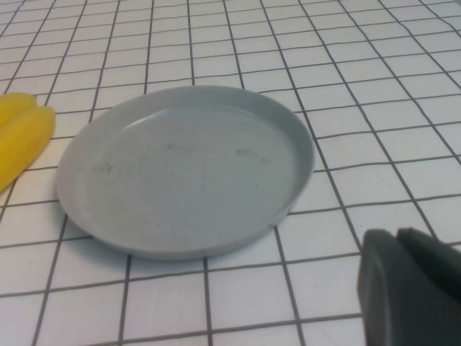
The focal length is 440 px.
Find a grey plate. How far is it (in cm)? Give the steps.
Pixel: (184, 169)
Edge pixels: (57, 173), (312, 173)
Size in the image = 312 - 57 = 255 px
Real size: about 18.5 cm
Depth = focal length * real size / size in the image = 440 * 18.5 / 255 = 31.9 cm
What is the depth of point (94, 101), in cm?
43.2
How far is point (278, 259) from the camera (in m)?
0.274
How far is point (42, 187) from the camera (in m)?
0.343
